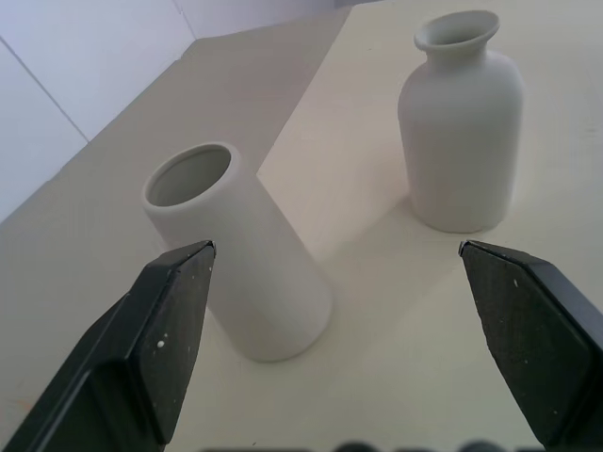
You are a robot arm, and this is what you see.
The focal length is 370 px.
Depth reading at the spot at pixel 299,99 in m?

Looks like 0.523 m.

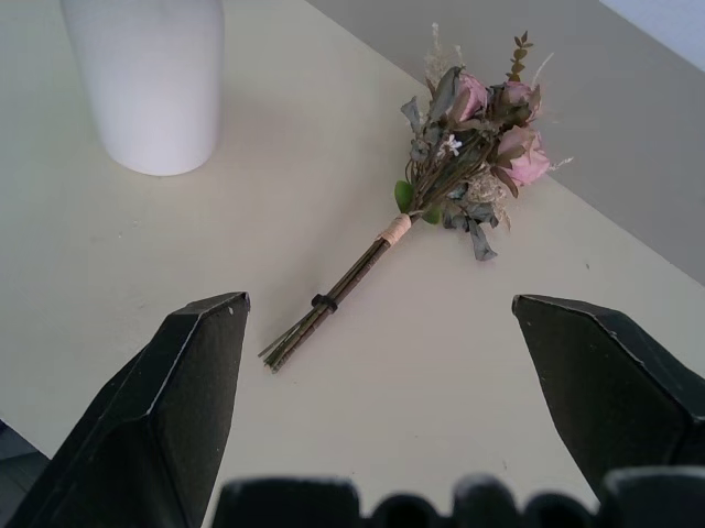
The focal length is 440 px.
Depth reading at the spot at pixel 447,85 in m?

Looks like 0.321 m.

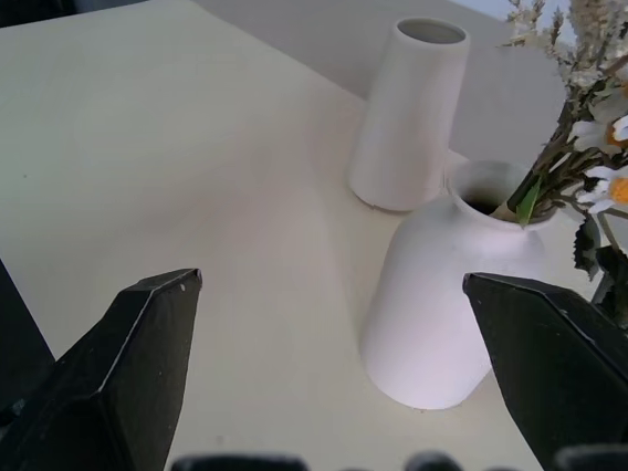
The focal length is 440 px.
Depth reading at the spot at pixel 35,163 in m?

Looks like 0.394 m.

